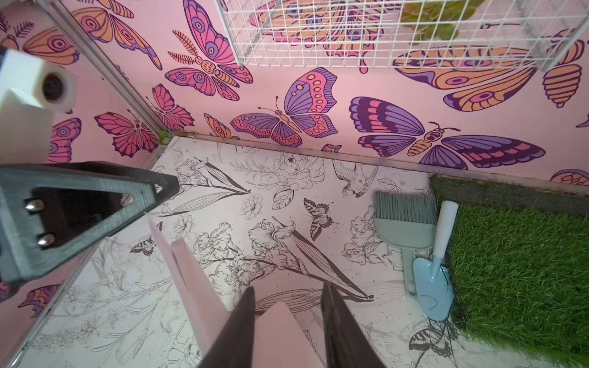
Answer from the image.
How far in the gripper's pointing direction does the small blue trowel at (434, 286) lie beyond the fingertips? Measure in centimeters. 18.6
i need the depth for the grey-green brush at (405, 229)
Measure in centimeters. 41.7
Is the gripper more to the left than the small blue trowel at (434, 286) is? Write 1 for yes and 0 for no. 1
For alignment with the grey-green brush at (405, 229), is a rightward move of the end effector required? Write 1 for yes and 0 for no. 1
